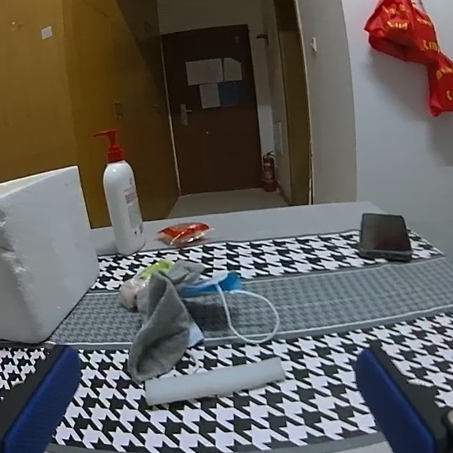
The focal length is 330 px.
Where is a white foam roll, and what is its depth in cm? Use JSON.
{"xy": [214, 379], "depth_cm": 23.9}
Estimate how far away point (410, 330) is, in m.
0.27
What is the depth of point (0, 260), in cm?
27.2
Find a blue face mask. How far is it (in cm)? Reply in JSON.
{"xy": [216, 285], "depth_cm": 30.7}
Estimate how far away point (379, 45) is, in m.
1.05
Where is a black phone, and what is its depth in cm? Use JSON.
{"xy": [384, 235], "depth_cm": 44.9}
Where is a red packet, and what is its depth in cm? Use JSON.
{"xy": [183, 233], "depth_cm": 51.9}
